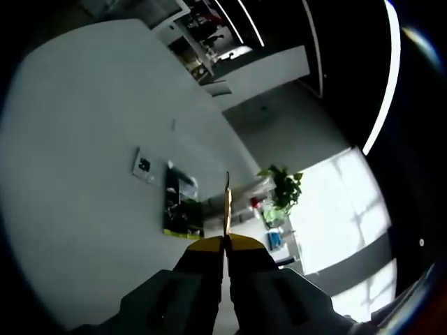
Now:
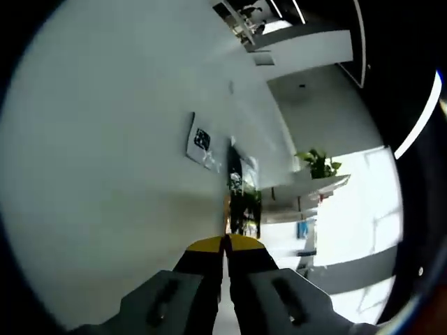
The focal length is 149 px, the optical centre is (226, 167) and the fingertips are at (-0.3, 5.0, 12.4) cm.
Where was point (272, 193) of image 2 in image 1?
[209, 203]
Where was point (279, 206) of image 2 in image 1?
[217, 213]
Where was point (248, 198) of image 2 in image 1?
[188, 208]
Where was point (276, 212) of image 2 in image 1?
[214, 217]
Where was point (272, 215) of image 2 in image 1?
[214, 221]
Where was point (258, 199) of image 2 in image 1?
[199, 209]
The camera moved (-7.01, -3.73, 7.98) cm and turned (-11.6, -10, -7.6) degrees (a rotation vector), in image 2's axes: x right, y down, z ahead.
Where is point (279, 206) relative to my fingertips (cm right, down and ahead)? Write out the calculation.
Same point in image 1: (217, 213)
Lens distortion: too large to triangulate
Depth ≈ 24.7 cm
Right of the camera ≈ 9.5 cm
Down from the camera ≈ 7.1 cm
From the fingertips = (right, down, depth) − fingertips = (9.5, 7.1, 24.7) − (-0.3, 5.0, 12.4) = (9.8, 2.1, 12.3) cm
Between the fingers? no
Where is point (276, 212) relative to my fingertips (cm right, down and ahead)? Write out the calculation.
Same point in image 1: (214, 217)
Lens distortion: too large to triangulate
Depth ≈ 24.8 cm
Right of the camera ≈ 9.0 cm
Down from the camera ≈ 8.1 cm
From the fingertips = (right, down, depth) − fingertips = (9.0, 8.1, 24.8) − (-0.3, 5.0, 12.4) = (9.3, 3.1, 12.4) cm
Between the fingers? no
